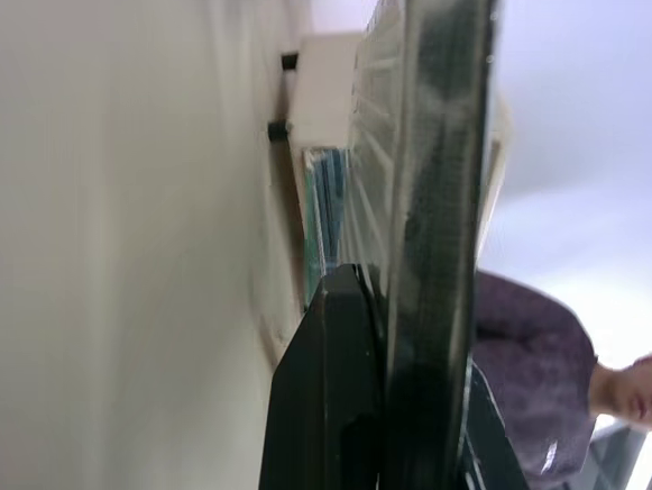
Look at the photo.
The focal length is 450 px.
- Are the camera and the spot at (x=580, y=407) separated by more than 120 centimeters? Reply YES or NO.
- NO
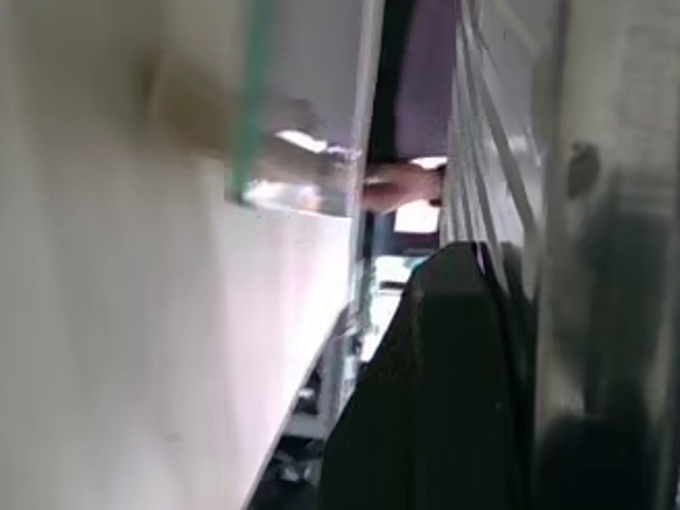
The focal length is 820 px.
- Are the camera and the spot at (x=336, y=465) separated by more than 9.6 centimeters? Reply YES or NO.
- NO
